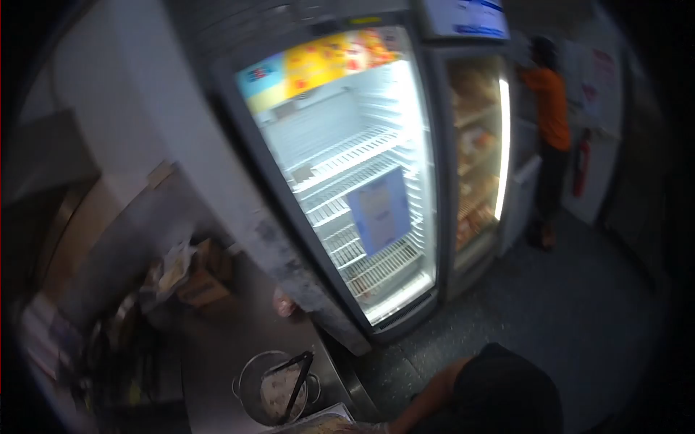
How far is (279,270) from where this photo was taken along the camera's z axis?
0.65 metres

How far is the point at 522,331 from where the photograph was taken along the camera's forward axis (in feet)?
3.43

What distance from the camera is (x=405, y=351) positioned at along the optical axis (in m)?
1.26

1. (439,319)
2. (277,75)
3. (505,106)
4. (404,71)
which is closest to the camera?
(277,75)

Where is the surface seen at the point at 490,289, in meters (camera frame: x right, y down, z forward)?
(1.142, 0.512, 1.313)

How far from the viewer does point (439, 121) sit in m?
0.60

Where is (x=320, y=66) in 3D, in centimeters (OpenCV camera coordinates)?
(-3.7, -36.2, 43.0)

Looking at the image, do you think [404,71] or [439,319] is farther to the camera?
[439,319]

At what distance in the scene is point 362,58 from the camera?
447 millimetres

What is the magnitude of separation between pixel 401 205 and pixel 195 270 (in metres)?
0.97

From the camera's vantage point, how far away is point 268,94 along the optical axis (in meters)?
0.42

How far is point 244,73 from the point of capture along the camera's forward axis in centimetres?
37.7

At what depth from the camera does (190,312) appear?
109.8cm

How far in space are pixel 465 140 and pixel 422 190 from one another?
0.28m

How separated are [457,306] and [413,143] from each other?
4.019 feet

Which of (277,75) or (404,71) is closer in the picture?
(277,75)

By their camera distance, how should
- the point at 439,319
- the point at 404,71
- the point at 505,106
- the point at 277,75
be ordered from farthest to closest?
1. the point at 439,319
2. the point at 505,106
3. the point at 404,71
4. the point at 277,75

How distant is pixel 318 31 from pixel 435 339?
65.92 inches

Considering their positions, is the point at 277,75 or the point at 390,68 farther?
the point at 390,68

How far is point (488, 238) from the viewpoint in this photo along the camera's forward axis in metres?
1.29

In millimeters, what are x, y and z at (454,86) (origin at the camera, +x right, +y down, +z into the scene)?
(396, -454, 572)

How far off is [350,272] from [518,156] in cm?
120.9

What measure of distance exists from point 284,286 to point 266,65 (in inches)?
26.18
